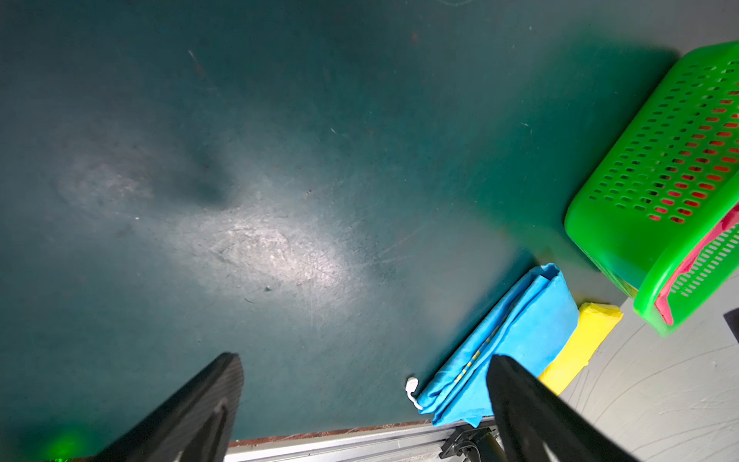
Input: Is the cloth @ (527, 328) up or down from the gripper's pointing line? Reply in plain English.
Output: For pointing at the cloth @ (527, 328), the required vertical shift in the tool frame is down.
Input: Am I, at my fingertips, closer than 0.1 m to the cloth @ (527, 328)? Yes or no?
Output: no
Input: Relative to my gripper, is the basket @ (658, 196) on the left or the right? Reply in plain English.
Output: With the gripper as reference, the basket @ (658, 196) sits to the right.
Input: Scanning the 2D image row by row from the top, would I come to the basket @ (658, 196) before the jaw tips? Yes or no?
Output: Yes.
